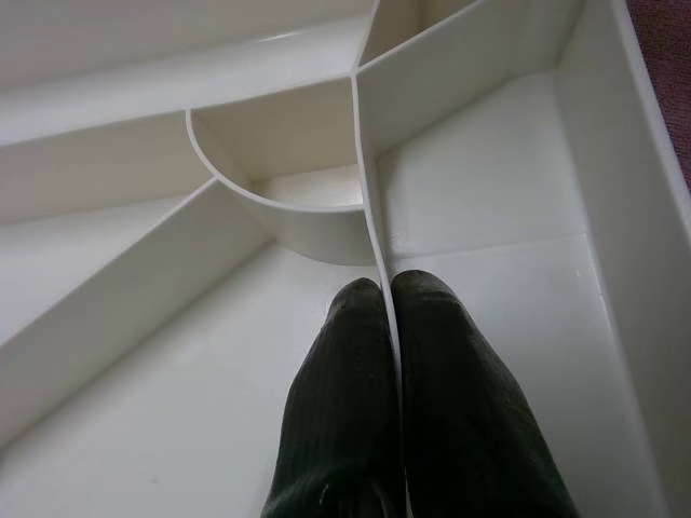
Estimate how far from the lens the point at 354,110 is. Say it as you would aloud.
one hundred thirty-four millimetres

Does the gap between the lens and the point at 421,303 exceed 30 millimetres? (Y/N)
Y

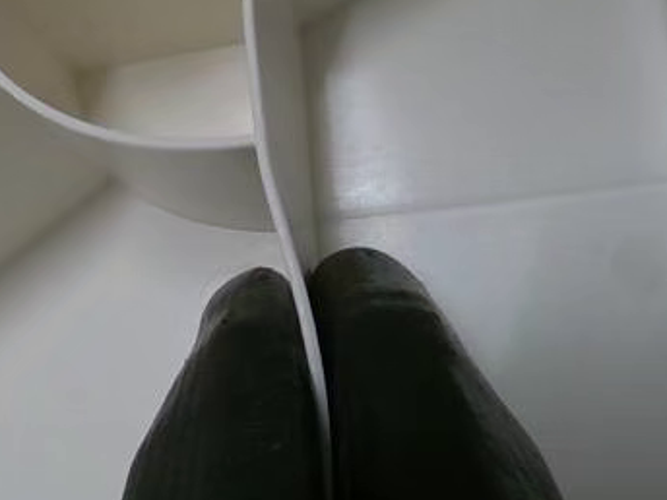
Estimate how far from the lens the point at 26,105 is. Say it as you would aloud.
one hundred five millimetres

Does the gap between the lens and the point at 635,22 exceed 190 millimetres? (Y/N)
N

